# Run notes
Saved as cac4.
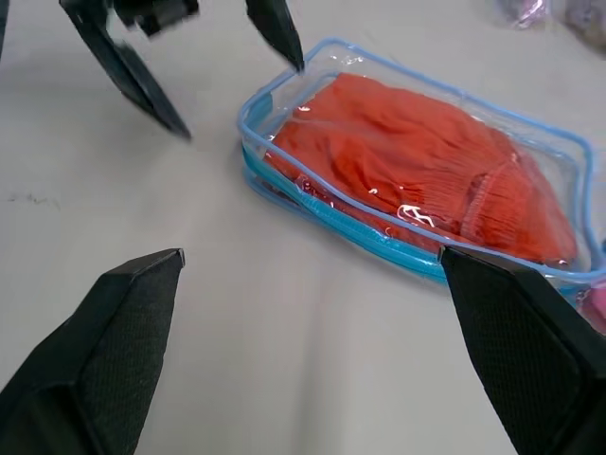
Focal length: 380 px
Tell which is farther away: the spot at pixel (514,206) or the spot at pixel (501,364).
Comparing the spot at pixel (514,206) with the spot at pixel (501,364), the object at greater depth is the spot at pixel (514,206).

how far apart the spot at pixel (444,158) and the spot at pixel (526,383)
From the spot at pixel (444,158) to the spot at pixel (526,383) it is 221 millimetres.

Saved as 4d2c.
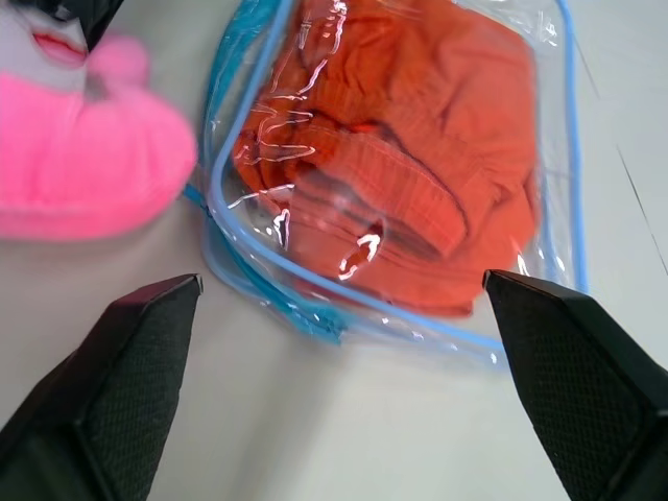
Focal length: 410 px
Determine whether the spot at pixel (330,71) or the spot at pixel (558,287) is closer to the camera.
Weighing the spot at pixel (330,71) against the spot at pixel (558,287) for camera distance, the nearer is the spot at pixel (558,287).

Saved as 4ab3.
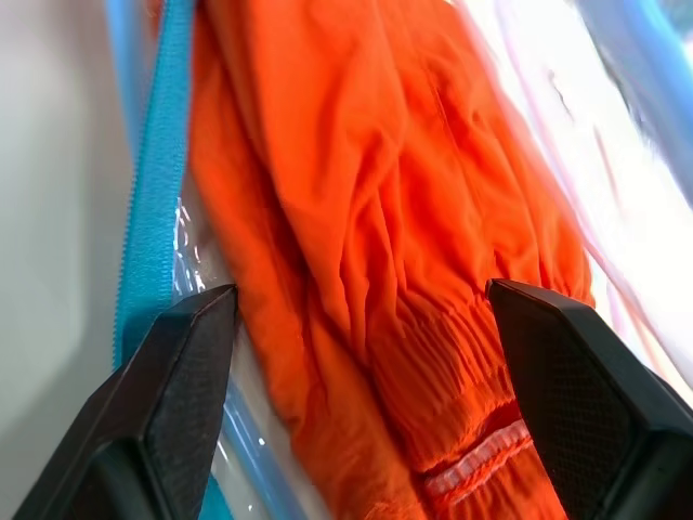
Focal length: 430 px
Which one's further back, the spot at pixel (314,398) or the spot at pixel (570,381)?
Of the two, the spot at pixel (314,398) and the spot at pixel (570,381), the farther is the spot at pixel (314,398).

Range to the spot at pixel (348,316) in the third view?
The z-distance from the camera to the spot at pixel (348,316) in the third view is 98 millimetres.

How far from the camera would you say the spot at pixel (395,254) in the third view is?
From where the picture was taken, the spot at pixel (395,254) in the third view is about 107 millimetres away.

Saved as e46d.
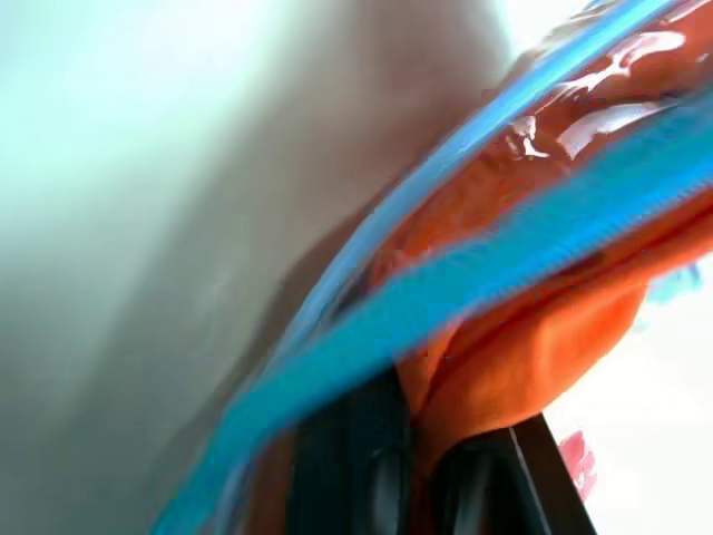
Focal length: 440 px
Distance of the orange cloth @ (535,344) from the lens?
The scene depth at the orange cloth @ (535,344) is 60 millimetres.

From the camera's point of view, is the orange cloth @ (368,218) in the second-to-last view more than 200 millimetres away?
Nope

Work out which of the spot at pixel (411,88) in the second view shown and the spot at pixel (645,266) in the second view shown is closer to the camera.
Between the spot at pixel (411,88) in the second view shown and the spot at pixel (645,266) in the second view shown, the one closer to the camera is the spot at pixel (411,88) in the second view shown.

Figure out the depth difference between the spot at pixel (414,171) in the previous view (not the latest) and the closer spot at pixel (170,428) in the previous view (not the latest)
The difference in camera distance, the spot at pixel (414,171) in the previous view (not the latest) minus the spot at pixel (170,428) in the previous view (not the latest), is 55 millimetres.

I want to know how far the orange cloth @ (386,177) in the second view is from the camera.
The range from the camera to the orange cloth @ (386,177) in the second view is 180 millimetres.

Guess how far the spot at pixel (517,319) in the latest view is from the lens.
From where the picture was taken, the spot at pixel (517,319) in the latest view is about 58 millimetres away.

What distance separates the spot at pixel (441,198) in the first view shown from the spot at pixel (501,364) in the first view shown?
The Euclidean distance from the spot at pixel (441,198) in the first view shown to the spot at pixel (501,364) in the first view shown measures 185 millimetres.

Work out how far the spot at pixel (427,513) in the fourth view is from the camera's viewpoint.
The estimated depth of the spot at pixel (427,513) in the fourth view from the camera is 64 millimetres.

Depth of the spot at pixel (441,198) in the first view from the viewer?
Along the camera's viewing axis, the spot at pixel (441,198) in the first view is 244 millimetres out.

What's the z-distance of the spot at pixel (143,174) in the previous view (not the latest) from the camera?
The camera is separated from the spot at pixel (143,174) in the previous view (not the latest) by 88 millimetres.

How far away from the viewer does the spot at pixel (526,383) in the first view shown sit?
Seen from the camera, the spot at pixel (526,383) in the first view shown lies at a depth of 66 millimetres.

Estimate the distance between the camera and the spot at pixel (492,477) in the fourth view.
The spot at pixel (492,477) in the fourth view sits 58 millimetres from the camera.

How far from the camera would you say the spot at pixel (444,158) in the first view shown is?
From the lens, the spot at pixel (444,158) in the first view shown is about 264 millimetres away.

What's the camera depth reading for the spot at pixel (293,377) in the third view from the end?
The image puts the spot at pixel (293,377) in the third view from the end at a depth of 162 millimetres.

